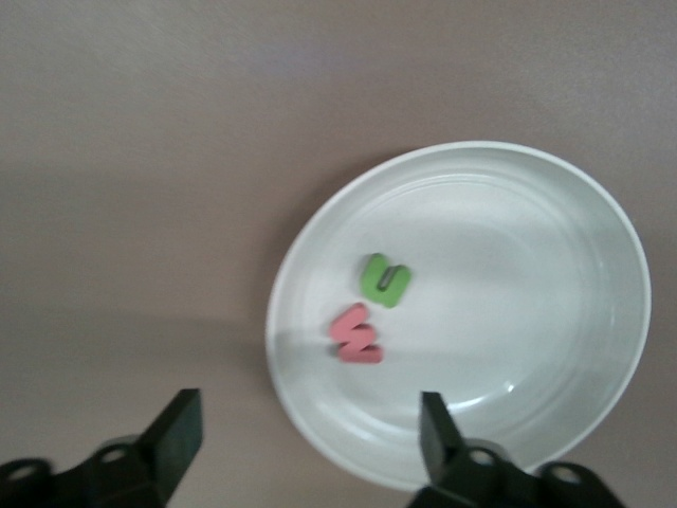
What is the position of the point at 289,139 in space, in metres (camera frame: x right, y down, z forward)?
(-0.026, -0.058, 0.205)

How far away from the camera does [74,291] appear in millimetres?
224

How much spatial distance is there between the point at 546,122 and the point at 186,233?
0.195m

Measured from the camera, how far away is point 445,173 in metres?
0.201

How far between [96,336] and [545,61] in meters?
0.280

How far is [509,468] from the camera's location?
10.6cm

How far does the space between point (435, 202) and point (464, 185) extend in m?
0.017

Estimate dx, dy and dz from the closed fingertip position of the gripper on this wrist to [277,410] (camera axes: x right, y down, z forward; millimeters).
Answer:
(-28, 34, 85)

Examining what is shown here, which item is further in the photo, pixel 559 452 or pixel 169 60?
pixel 559 452

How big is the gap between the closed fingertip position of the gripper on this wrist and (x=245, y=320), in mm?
84

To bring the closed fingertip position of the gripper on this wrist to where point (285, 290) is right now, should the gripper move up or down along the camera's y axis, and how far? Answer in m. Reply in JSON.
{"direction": "up", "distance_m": 0.042}

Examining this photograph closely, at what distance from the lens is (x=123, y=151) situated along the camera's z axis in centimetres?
20.5

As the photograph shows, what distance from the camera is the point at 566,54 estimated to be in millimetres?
198

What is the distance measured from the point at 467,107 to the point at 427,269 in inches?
3.35

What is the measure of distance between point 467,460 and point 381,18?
0.613 feet

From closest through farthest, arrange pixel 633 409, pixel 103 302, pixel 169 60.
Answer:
1. pixel 169 60
2. pixel 103 302
3. pixel 633 409

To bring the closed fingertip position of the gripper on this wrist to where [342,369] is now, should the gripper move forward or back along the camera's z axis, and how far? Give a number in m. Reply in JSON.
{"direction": "forward", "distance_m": 0.072}

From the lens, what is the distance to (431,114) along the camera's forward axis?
0.671 ft

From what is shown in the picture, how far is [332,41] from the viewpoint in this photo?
19.4 cm

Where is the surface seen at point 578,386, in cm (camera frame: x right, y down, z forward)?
(13.7, 7.6, 23.4)

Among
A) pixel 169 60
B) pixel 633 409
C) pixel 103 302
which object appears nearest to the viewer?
pixel 169 60

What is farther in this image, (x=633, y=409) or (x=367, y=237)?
(x=633, y=409)

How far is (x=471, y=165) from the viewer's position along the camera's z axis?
0.198 meters

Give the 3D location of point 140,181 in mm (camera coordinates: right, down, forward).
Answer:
(-103, -38, 209)

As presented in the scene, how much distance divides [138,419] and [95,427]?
0.027 m

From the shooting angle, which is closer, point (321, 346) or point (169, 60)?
point (169, 60)

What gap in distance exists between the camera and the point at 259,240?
0.219 metres
